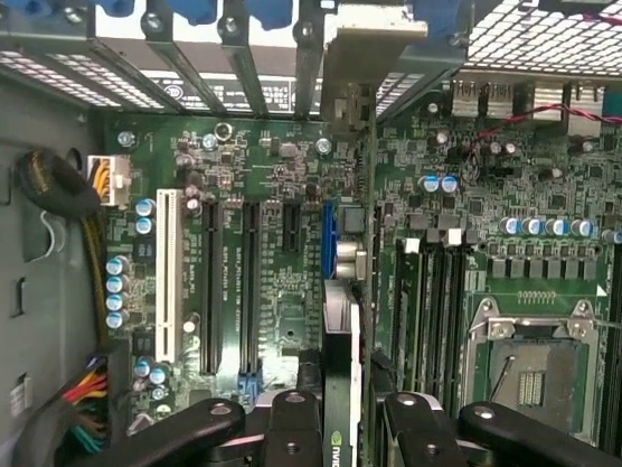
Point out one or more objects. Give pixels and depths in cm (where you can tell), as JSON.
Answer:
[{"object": "motherboard", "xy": [279, 166], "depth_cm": 22.9}, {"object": "gpu", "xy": [342, 335]}]

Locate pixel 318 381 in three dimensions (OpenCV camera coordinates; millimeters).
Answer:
(2, 42, 126)

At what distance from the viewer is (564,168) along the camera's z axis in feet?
0.770

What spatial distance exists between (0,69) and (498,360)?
0.846 ft

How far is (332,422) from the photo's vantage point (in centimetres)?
12.7

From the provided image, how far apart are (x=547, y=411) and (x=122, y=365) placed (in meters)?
0.231

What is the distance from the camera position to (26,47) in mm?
123

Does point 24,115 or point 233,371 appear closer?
point 24,115

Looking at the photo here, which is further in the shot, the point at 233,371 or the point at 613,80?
the point at 233,371

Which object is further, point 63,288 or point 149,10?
point 63,288

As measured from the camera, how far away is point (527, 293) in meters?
0.239

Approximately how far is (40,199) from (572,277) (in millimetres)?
254

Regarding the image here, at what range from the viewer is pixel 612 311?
0.242 metres

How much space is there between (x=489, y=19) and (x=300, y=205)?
0.119 metres

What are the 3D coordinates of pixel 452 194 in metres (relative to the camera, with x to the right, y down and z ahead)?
(0.076, -0.021, 0.233)

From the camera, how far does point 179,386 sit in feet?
0.769

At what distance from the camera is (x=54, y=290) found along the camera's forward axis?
195 mm

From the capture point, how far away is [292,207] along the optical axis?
22.2 cm
